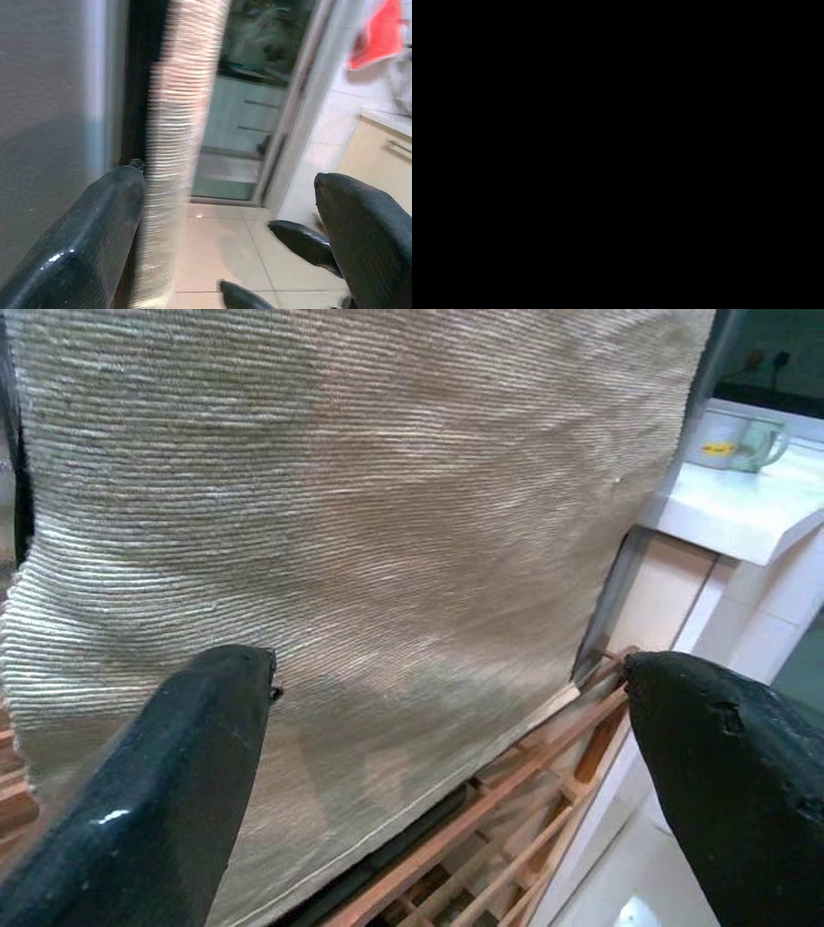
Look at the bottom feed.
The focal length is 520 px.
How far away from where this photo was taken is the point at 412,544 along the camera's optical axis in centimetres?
17.8

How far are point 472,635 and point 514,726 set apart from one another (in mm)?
127

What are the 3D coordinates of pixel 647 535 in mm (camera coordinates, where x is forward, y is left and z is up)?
(392, -179, 59)

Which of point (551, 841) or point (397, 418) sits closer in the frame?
point (397, 418)

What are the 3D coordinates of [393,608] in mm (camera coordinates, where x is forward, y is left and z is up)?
(187, 7, 1)

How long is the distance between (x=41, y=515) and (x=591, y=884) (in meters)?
1.053

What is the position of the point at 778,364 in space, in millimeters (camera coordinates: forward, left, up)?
(881, -627, 423)

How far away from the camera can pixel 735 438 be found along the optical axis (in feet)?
2.461

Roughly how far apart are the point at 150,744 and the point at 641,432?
0.940 feet

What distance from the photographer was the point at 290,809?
0.670 feet

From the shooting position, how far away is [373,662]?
0.190 meters

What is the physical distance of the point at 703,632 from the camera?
1.731 ft

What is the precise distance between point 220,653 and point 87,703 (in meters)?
0.065

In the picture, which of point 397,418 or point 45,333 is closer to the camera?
point 45,333

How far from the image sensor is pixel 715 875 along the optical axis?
7.5cm

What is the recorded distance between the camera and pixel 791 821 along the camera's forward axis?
60 mm

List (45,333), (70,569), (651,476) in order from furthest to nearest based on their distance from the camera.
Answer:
(651,476), (70,569), (45,333)

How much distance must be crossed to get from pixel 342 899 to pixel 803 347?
107.4 cm

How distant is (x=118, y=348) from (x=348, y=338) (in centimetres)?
5.1

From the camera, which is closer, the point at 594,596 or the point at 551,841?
the point at 594,596

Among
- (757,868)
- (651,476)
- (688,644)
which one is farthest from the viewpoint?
(688,644)

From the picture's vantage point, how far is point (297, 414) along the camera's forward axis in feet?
0.414

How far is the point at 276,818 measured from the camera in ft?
0.661
